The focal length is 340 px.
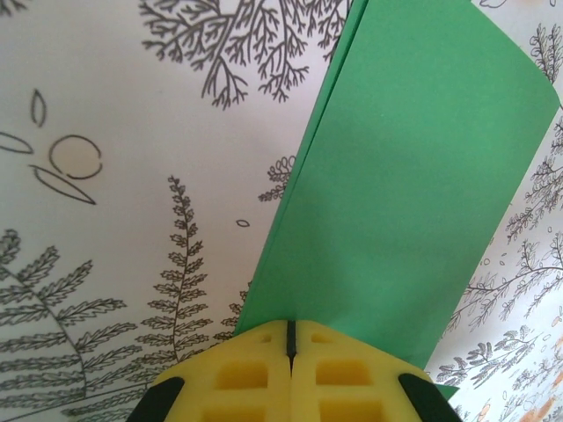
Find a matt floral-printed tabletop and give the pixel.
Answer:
[115, 247]

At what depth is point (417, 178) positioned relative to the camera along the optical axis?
0.323 feet

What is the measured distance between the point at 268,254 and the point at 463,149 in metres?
0.07

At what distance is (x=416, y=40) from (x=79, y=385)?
10.7 cm

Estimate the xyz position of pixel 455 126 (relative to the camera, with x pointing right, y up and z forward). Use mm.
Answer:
(50, 25, 99)

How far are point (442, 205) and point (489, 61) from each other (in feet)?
0.14

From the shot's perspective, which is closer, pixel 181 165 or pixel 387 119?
pixel 181 165

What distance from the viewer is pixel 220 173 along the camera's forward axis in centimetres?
6.8

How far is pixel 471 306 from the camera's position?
149mm

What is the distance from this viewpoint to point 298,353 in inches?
2.81

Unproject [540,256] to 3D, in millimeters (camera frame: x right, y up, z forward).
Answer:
(128, -22, 169)

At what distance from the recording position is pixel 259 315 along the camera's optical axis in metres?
0.09

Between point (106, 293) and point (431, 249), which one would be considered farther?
point (431, 249)

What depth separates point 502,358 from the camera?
19.4 cm

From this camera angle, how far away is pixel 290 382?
6.2cm

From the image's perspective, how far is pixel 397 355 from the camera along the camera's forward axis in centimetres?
12.9

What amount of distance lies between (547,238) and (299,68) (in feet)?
0.54

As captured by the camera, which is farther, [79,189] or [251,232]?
[251,232]
